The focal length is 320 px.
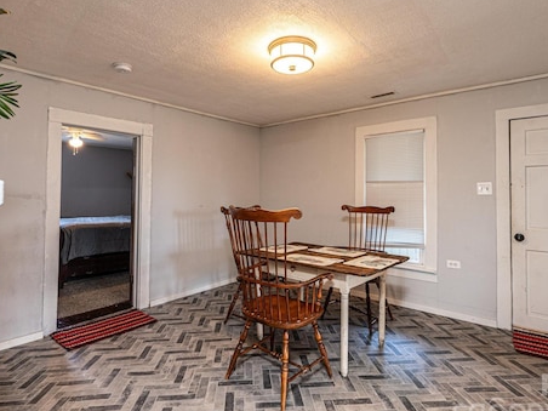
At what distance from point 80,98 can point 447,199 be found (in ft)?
12.8

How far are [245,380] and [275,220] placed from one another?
123 cm

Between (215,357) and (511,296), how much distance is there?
280 cm

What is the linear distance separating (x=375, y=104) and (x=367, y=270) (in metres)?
2.34

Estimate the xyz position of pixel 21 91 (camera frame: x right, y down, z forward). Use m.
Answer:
(-2.22, -1.01, 2.82)

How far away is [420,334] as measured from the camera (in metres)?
3.05

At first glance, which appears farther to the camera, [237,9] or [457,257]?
[457,257]

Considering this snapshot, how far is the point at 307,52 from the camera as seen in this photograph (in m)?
2.22

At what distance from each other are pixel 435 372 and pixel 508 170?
2.01 meters

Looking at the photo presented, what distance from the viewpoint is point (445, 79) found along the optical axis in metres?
2.98

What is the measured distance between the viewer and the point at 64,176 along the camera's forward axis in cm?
679

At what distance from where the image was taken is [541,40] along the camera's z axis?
2201mm

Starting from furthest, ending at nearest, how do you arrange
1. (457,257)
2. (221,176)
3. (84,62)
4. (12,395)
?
(221,176) → (457,257) → (84,62) → (12,395)

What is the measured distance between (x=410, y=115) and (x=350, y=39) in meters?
1.75

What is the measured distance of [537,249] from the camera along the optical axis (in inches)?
117

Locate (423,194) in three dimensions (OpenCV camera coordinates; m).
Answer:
(1.69, -0.13, 3.60)

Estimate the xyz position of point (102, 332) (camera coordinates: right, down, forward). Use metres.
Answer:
(-1.58, 1.16, 3.08)

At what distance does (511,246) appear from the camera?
3.09 m

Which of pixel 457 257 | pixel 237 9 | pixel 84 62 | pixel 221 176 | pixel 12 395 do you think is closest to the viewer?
pixel 237 9

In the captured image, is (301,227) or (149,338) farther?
(301,227)

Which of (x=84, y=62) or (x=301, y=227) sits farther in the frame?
(x=301, y=227)

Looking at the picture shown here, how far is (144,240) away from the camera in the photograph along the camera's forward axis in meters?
3.69

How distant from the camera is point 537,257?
2984 millimetres
